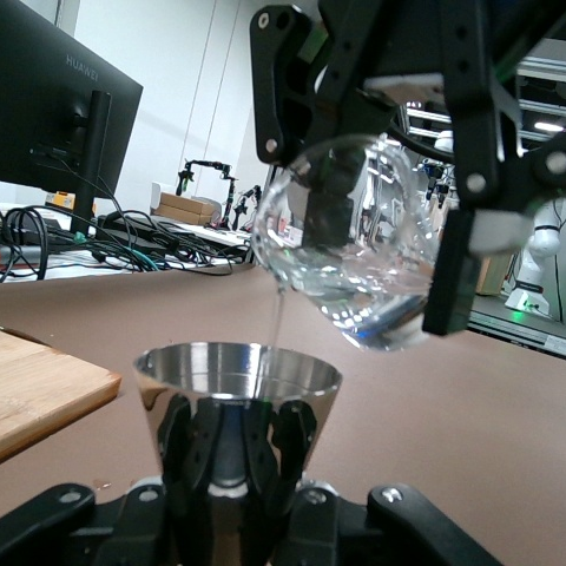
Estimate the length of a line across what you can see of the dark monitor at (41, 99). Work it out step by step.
Real span: about 31.8 cm
Endpoints: (25, 185), (56, 27)
Span in the image = sqrt((56 - 25)^2 + (185 - 27)^2) = 161 px
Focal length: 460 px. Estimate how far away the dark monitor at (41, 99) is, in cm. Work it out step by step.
Depth = focal length * real span / span in the image = 460 * 31.8 / 161 = 90.9 cm
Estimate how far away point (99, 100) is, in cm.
97.5
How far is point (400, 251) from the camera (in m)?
0.161
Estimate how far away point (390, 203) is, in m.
0.161
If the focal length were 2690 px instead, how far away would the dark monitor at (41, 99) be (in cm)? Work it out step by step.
Depth = focal length * real span / span in the image = 2690 * 31.8 / 161 = 531.3 cm
